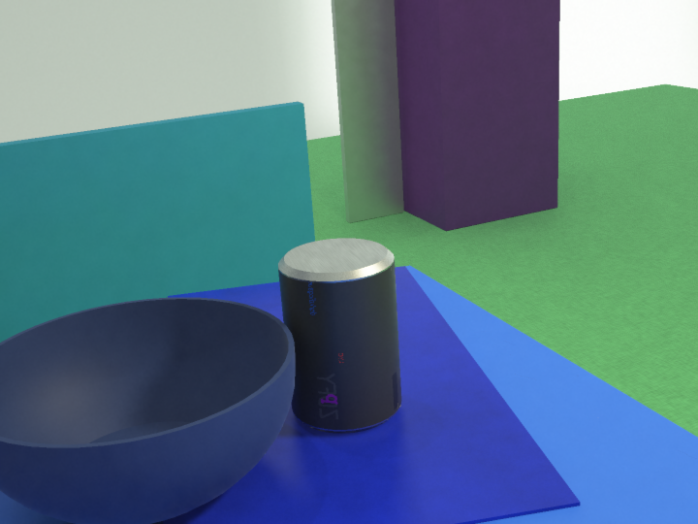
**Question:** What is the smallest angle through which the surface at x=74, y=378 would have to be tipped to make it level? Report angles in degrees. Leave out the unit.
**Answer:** 63

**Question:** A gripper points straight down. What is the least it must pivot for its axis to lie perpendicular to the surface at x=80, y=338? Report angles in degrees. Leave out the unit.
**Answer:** 84

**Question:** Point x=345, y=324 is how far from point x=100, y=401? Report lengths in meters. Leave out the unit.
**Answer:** 0.18

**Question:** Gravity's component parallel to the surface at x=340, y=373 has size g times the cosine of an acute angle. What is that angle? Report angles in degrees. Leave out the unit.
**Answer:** 0

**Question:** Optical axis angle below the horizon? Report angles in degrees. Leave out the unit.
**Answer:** 20

